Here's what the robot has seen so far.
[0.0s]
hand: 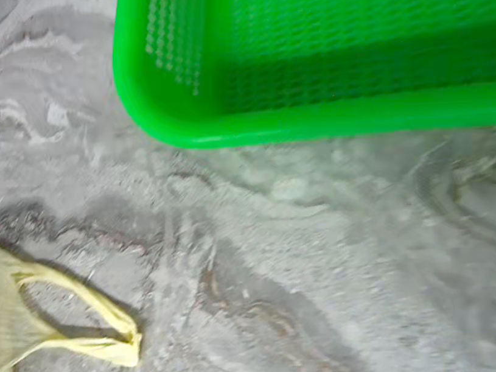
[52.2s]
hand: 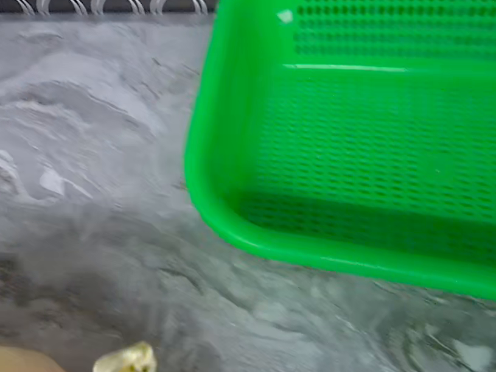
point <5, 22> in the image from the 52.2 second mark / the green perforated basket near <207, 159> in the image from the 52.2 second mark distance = 0.406 m
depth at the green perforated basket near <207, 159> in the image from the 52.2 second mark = 0.294 m
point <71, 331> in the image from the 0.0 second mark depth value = 0.318 m
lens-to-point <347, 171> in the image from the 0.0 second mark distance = 0.306 m
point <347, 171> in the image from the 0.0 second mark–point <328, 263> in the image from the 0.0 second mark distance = 0.059 m
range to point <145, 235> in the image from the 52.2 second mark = 0.360 m
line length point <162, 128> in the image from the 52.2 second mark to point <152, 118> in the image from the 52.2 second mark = 0.017 m
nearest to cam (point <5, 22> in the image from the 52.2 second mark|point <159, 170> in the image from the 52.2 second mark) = point <159, 170> in the image from the 52.2 second mark
